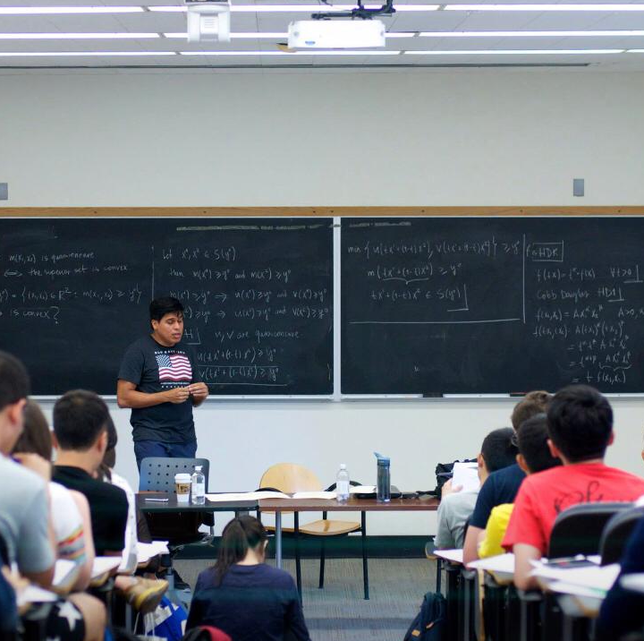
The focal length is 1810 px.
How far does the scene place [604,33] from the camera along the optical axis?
411 inches

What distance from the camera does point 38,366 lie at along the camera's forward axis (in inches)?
486

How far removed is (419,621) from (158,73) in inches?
236

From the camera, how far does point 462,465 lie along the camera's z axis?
9.04 meters

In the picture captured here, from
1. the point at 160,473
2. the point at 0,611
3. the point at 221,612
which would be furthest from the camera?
the point at 160,473

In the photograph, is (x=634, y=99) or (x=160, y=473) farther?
(x=634, y=99)

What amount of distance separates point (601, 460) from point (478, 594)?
4.17 ft

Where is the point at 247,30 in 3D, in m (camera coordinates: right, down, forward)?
(-0.42, -1.63, 10.17)

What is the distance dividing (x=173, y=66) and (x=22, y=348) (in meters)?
2.18

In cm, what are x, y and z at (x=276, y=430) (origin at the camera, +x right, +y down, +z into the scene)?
(-31, 75, 1241)

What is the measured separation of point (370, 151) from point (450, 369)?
5.22ft

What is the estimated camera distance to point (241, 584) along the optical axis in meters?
6.41

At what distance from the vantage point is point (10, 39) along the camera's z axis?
10.6m

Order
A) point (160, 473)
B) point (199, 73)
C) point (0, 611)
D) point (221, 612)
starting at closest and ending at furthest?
point (0, 611) → point (221, 612) → point (160, 473) → point (199, 73)

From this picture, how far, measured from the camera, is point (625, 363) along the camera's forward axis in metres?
12.5

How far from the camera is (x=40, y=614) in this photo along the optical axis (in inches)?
164

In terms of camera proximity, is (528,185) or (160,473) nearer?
(160,473)

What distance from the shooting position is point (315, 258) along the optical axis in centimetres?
1239

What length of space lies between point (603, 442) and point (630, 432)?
762 centimetres

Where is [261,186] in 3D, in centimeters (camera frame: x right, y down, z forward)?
(-42, -92, 1244)

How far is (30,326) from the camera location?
12.3m

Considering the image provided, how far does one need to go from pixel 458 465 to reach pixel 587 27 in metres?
2.73
